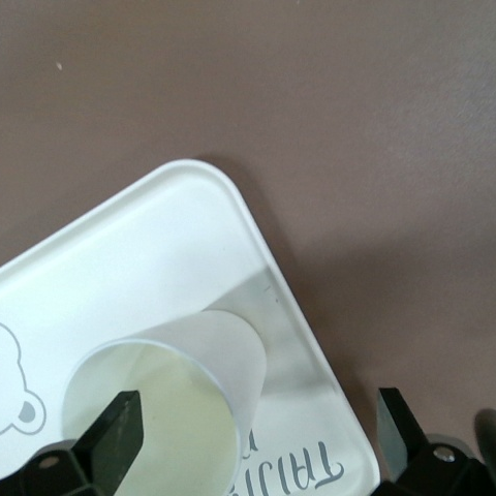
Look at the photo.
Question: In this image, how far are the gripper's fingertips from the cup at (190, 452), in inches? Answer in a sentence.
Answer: The distance separating the cup at (190, 452) from the fingertips is 2.0 inches.

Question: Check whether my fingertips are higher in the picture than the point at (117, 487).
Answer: Yes.

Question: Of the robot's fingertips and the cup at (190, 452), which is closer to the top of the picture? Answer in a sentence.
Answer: The robot's fingertips are nearer the top of the picture than the cup at (190, 452).

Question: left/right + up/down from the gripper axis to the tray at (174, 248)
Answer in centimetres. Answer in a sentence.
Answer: Move the gripper 5.2 centimetres to the left and 5.2 centimetres up.

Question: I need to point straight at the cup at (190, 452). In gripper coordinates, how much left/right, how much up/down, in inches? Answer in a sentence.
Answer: Move the gripper 1.3 inches to the left and 1.4 inches down.

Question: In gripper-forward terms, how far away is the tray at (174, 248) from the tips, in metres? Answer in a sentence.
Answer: The fingertips would come level with the tray at (174, 248) after a forward move of 0.072 metres.

